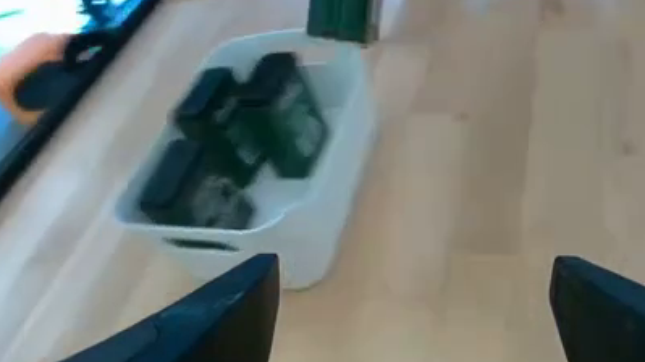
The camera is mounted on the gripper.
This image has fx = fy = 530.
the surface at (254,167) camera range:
44.1 centimeters
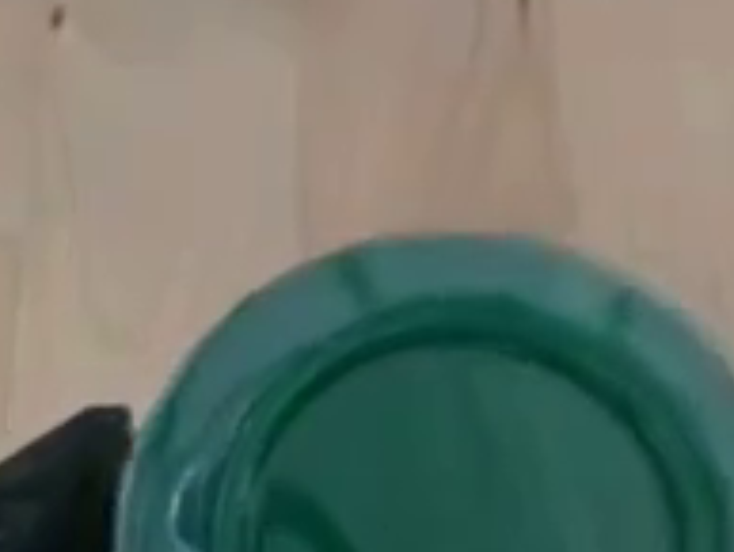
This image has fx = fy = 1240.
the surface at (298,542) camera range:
7.4 centimeters
